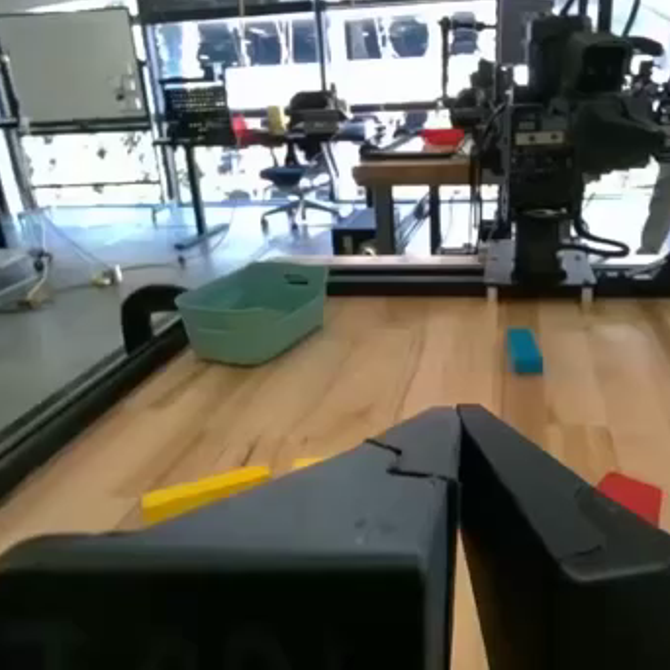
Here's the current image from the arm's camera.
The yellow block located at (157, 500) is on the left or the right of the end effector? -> The yellow block located at (157, 500)? left.
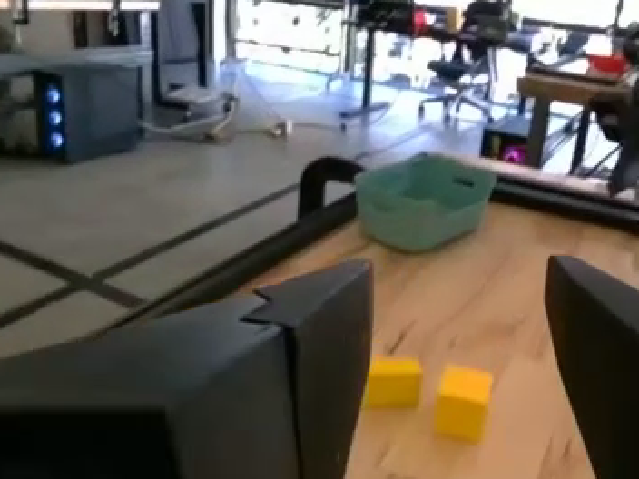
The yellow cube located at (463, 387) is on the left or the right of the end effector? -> The yellow cube located at (463, 387)? right.
